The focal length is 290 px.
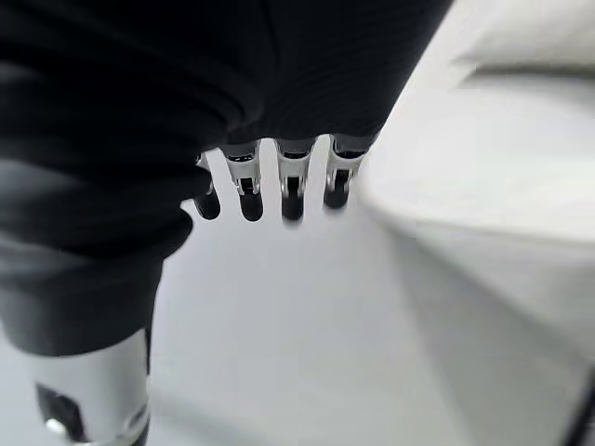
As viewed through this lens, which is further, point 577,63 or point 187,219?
point 577,63

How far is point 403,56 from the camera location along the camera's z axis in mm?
65

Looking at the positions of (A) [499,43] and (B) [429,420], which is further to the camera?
(B) [429,420]

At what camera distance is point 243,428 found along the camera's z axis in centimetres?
44.6

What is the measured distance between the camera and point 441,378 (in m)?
0.472

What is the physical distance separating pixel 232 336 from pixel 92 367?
40.8cm

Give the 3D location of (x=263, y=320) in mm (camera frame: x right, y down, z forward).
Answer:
(-31, 128, 452)

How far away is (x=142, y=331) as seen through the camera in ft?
0.226

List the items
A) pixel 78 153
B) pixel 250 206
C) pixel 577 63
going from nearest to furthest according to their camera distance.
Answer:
pixel 78 153 < pixel 250 206 < pixel 577 63

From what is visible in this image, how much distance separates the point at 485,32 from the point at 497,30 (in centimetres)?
1.4

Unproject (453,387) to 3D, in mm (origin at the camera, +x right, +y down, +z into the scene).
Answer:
(273, 243, 473)

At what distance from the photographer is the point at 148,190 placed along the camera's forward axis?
5.2 centimetres

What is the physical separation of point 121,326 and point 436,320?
0.509 metres

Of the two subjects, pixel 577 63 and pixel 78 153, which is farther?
pixel 577 63

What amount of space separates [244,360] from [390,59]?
45.3cm

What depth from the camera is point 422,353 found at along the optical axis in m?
0.469

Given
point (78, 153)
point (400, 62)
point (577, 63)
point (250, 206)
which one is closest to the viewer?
point (78, 153)

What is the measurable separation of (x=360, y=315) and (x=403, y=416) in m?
0.176

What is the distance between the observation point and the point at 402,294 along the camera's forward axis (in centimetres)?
46.8

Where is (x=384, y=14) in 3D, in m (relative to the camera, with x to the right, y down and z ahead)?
(0.019, -0.041, 0.055)

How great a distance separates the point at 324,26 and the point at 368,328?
18.43 inches

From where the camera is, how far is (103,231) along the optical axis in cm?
5.0

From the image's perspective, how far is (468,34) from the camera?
1.240 ft
